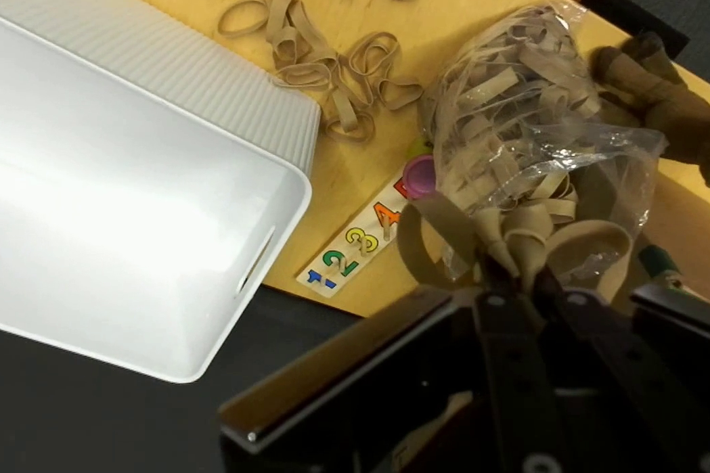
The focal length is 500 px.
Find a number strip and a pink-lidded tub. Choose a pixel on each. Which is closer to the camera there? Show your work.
Number strip: pixel (359, 239), depth: about 59.0 cm
Pink-lidded tub: pixel (420, 176), depth: about 49.7 cm
Comparison: 49.7 < 59.0
Closer to the camera: pink-lidded tub
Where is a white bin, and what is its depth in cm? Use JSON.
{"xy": [216, 86], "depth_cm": 39.3}
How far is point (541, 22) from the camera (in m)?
0.41
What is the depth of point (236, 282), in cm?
52.2
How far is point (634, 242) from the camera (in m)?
0.33
